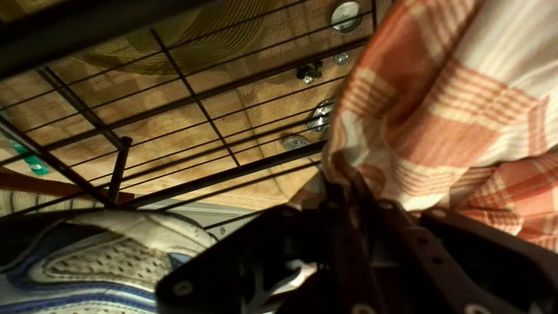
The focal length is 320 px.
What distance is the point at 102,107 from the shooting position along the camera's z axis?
0.47 m

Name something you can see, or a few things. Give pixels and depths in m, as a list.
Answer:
- blanket [436,109]: 0.114 m

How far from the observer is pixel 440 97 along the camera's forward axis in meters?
0.11

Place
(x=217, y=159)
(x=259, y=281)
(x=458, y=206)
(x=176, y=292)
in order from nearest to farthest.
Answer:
(x=176, y=292) < (x=259, y=281) < (x=458, y=206) < (x=217, y=159)

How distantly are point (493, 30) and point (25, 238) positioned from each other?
16.6cm

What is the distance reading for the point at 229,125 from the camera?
53.3cm

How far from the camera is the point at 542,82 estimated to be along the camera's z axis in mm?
113

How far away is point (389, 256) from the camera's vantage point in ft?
0.34

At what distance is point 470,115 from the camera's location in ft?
0.39

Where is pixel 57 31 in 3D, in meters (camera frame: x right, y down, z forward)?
(-0.064, -0.036, 0.091)

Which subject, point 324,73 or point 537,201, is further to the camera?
point 324,73

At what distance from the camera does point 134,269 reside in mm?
129

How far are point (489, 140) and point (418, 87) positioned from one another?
0.04 meters

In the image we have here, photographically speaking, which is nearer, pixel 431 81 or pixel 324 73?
pixel 431 81

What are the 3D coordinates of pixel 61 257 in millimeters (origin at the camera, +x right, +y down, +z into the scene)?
(-76, 35, 111)

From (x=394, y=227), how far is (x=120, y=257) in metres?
0.10

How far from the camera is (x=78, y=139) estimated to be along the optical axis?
1.642 ft

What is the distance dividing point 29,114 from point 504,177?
1.856 feet
